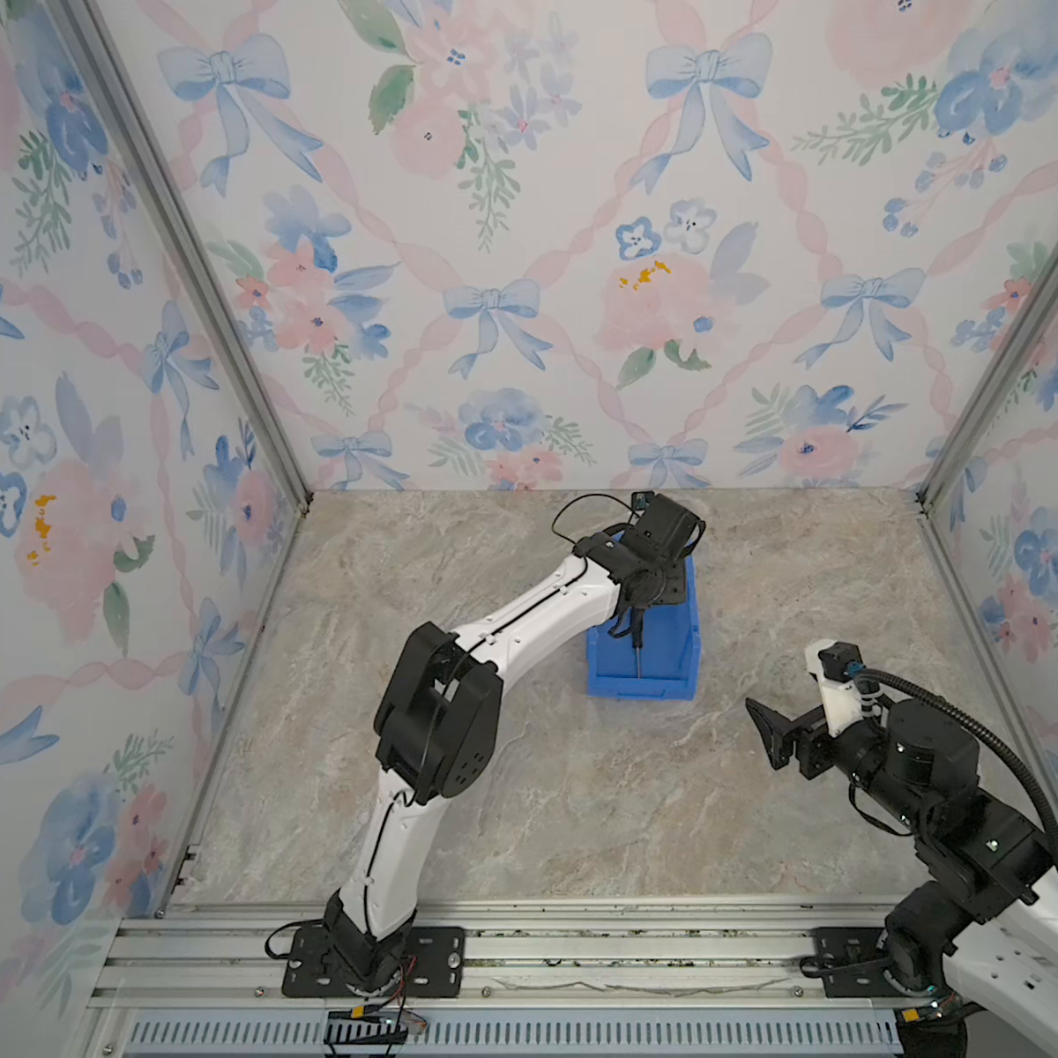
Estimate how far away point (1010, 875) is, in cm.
52.5
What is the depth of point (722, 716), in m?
0.95
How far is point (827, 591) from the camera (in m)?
1.09
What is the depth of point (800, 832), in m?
0.85
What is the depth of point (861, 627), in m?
1.05
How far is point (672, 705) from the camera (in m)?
0.96
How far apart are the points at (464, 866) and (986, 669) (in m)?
0.83
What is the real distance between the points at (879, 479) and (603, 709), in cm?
70.4
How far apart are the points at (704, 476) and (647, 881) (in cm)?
71.5
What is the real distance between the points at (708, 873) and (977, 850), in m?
0.36
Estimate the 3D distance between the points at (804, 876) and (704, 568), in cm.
49.1
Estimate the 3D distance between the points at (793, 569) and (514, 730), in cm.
54.2
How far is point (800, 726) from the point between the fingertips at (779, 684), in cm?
10.1
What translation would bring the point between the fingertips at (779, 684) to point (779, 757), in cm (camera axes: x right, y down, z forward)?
-2.5, 6.1, -8.0
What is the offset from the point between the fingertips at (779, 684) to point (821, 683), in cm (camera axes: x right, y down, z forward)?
0.7, -2.1, -11.1
